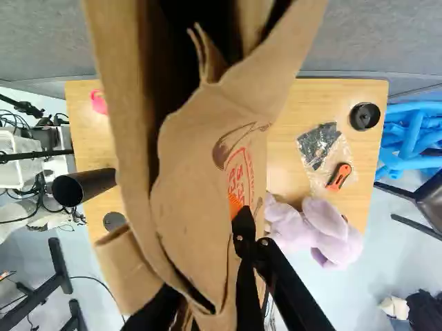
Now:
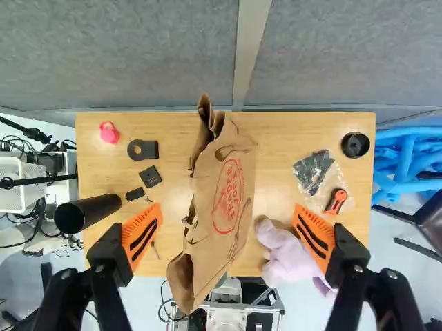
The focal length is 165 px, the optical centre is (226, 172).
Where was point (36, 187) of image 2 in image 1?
[33, 162]
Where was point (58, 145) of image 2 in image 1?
[51, 119]
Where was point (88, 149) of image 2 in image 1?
[81, 121]
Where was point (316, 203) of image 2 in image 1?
[319, 178]
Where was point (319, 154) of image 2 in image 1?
[325, 127]
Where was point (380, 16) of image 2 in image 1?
out of view
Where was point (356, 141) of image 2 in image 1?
[365, 112]
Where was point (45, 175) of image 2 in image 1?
[40, 150]
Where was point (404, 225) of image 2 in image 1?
[403, 202]
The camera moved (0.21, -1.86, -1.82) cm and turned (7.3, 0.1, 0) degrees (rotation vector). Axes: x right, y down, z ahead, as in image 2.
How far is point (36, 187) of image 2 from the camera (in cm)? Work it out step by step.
In image 1: (33, 162)
Lens distortion: too large to triangulate
Depth ≈ 64.8 cm
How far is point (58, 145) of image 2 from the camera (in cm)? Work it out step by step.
In image 1: (51, 119)
Lens distortion: small
With the camera's turn undone = (51, 119) rotated by (-7.3, -0.1, 0) degrees = (56, 141)
Parallax in y = 141 − 145 = -4 px, too small to triangulate
Depth ≈ 104.9 cm
